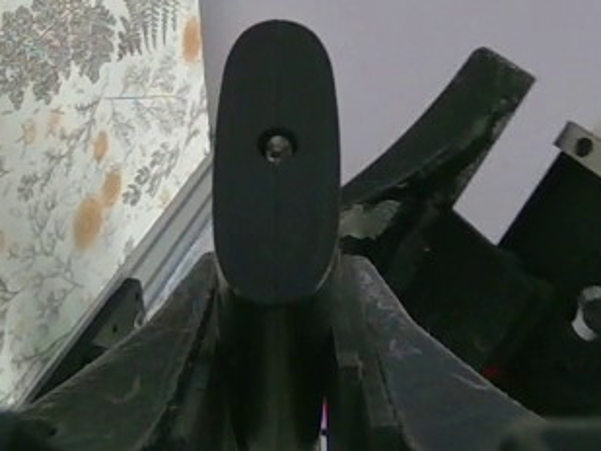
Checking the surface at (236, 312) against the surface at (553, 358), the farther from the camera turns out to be the surface at (553, 358).
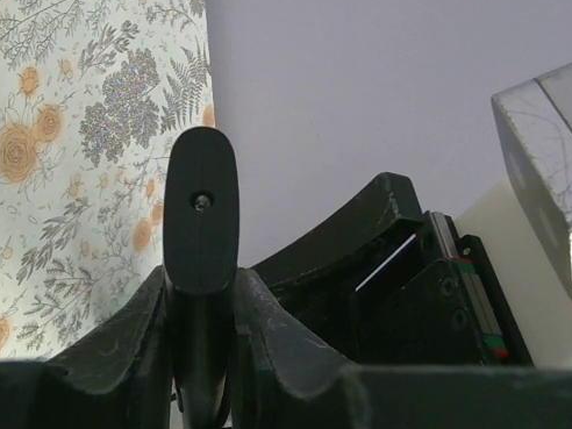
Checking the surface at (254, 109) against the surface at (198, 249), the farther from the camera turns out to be the surface at (254, 109).
